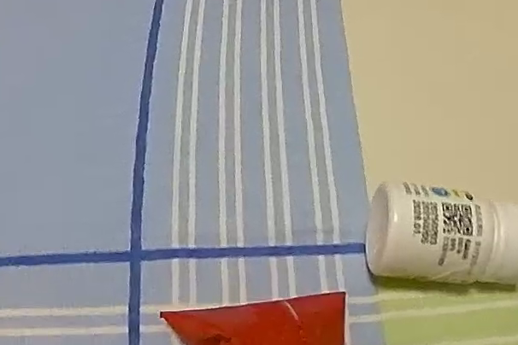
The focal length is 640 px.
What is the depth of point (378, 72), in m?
0.225
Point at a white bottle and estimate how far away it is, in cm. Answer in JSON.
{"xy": [433, 234], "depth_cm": 16.9}
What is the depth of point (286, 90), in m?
0.218
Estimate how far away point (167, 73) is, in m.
0.219
